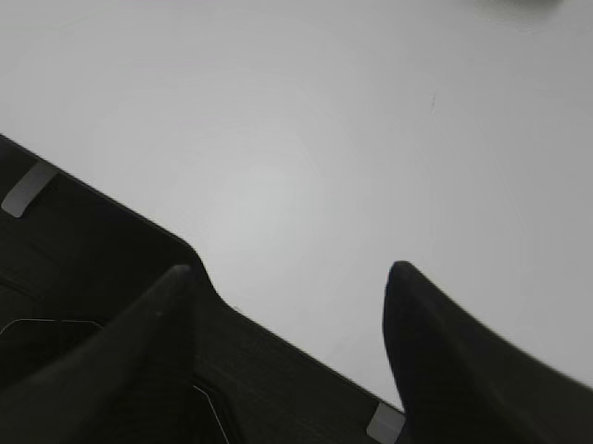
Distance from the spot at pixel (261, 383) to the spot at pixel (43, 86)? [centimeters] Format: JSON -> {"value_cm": 73.0}
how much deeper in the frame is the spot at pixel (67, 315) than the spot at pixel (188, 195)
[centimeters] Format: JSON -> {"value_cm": 61.6}
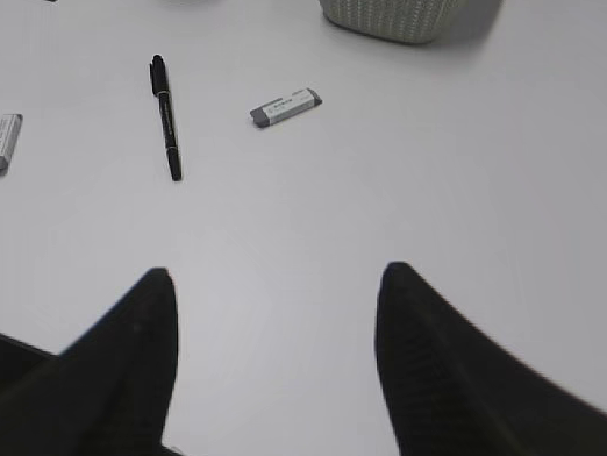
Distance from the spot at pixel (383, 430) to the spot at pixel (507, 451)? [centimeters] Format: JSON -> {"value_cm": 29.4}
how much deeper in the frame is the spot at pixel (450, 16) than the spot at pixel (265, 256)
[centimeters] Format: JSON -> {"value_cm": 9.9}
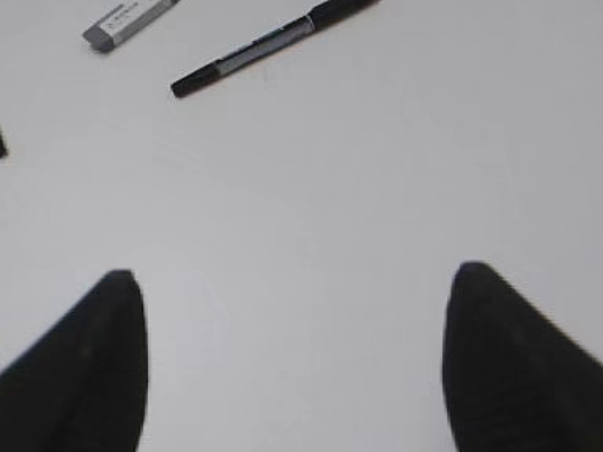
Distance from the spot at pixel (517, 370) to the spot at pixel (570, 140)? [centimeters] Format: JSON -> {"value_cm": 33.6}
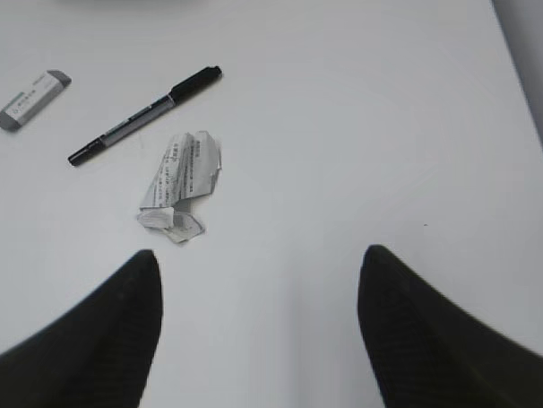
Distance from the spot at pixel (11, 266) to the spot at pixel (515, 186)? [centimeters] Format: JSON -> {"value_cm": 37.3}
